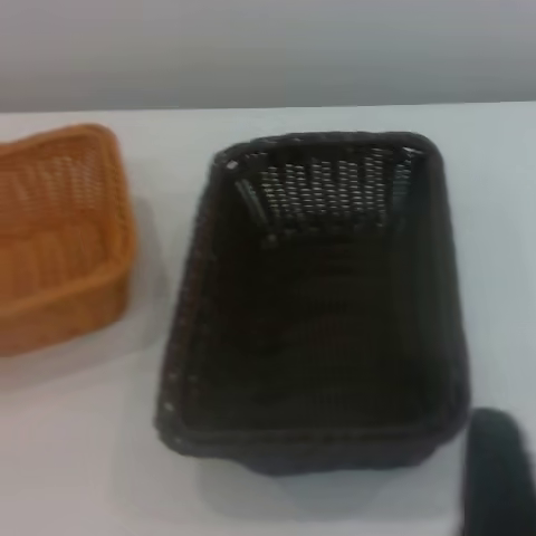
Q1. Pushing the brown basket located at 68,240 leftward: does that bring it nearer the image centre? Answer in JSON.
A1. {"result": "no"}

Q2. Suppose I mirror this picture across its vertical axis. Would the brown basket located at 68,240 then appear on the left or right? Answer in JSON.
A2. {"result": "right"}

